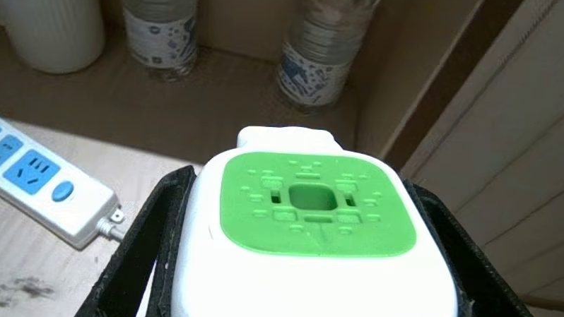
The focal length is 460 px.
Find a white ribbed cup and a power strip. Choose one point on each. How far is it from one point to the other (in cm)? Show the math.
White ribbed cup: pixel (43, 6), depth: about 38.8 cm
Power strip: pixel (18, 168), depth: about 37.4 cm
Gap in the image plane: about 14.1 cm
Depth gap = 38.8 - 37.4 = 1.4 cm
Straight-line distance = sqrt(gap in the image plane^2 + depth gap^2) = sqrt(14.1^2 + 1.4^2) = 14.2 cm
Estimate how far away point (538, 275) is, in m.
1.023
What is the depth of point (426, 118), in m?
0.283
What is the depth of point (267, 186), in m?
0.091
